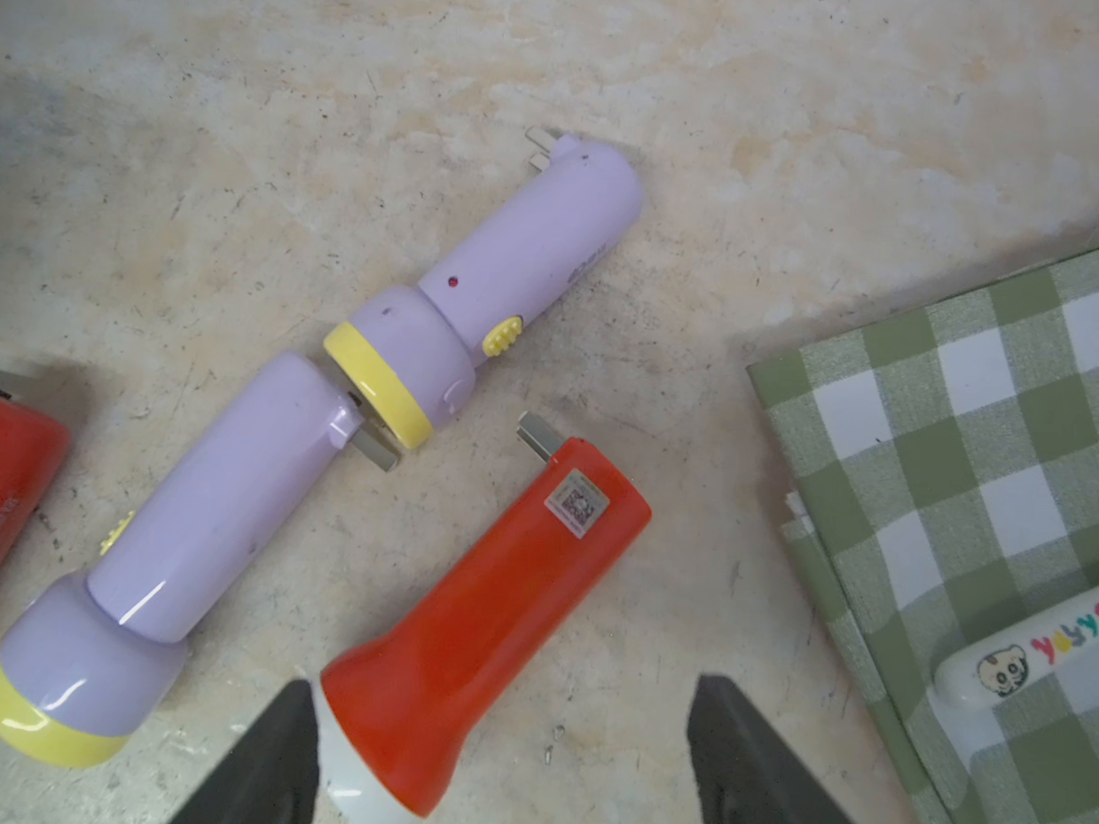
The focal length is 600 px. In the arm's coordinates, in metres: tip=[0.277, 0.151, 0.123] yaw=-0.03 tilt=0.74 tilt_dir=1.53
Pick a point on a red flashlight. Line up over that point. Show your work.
Red flashlight: pixel (482, 615)
Spot straight below the gripper: (513, 623)
Gap right in the picture ≈ -0.008 m
Gap up in the picture ≈ 0.002 m
Picture right, in the arm's axes = (cos(yaw), sin(yaw)) = (cos(-0.03), sin(-0.03)) = (1.000, -0.030)
Picture up, in the arm's axes = (-sin(yaw), cos(yaw)) = (0.030, 1.000)
Move = gap right × picture right + gap up × picture up = -0.008 × (1.000, -0.030) + 0.002 × (0.030, 1.000) = (-0.008, 0.002) m
Goal = tip + move = (0.277, 0.151) + (-0.008, 0.002) = (0.269, 0.153) m
Distance to move = √((-0.008)² + 0.002²) = 0.008 m
Lined up already (within 0.02 m)? 0.008 < 0.02, so yes
